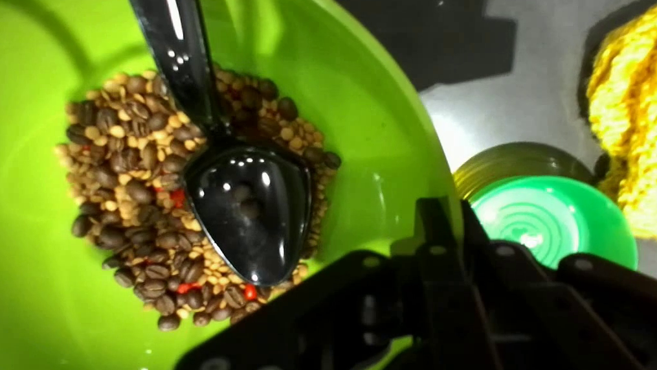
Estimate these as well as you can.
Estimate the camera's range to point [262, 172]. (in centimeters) The depth is 18.9 centimeters.
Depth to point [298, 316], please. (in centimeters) Somewhere near 9.9 centimeters.
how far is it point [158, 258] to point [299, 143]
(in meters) approx 0.083 meters
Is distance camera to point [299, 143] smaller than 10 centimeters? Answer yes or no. No
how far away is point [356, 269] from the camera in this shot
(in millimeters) I'd say 115 millimeters.
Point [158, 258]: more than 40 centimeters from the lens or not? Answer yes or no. No
